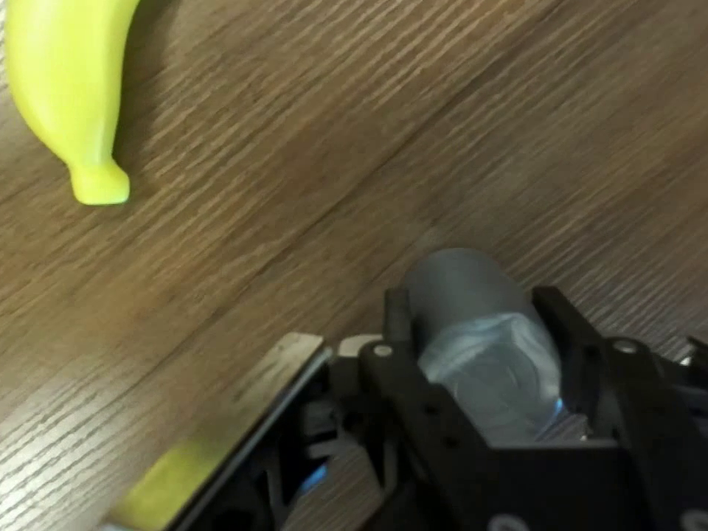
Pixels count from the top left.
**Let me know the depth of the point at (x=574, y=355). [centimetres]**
13.5 cm

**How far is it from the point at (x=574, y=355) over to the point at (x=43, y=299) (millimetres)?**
168 mm

